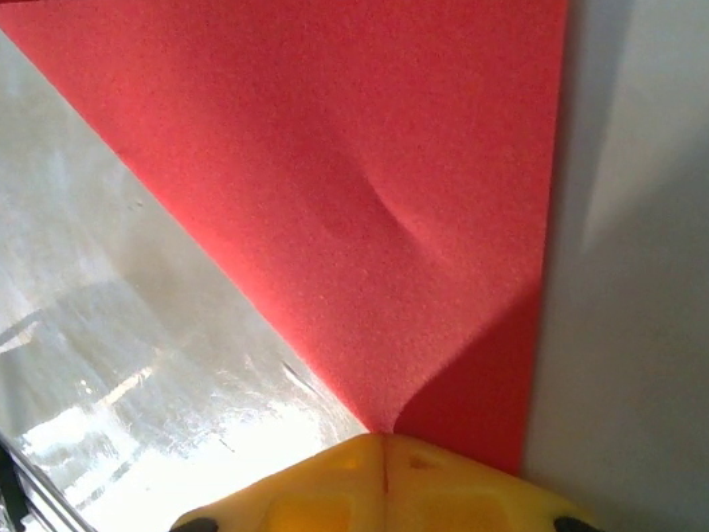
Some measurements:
Q1. Camera-to-point (x=184, y=300) range?
1. 8 cm 2. 12 cm 3. 18 cm
A1. 2.

Q2. Report the depth value at point (x=98, y=349).
1. 71 cm 2. 27 cm 3. 16 cm 4. 44 cm
A2. 3.

Q3. Distance of point (x=304, y=28) relative to the sheet at (x=380, y=137)?
1. 2 cm 2. 7 cm 3. 3 cm
A3. 1.

Q4. depth from camera for point (x=304, y=28)
1. 7 cm 2. 31 cm 3. 15 cm
A4. 1.

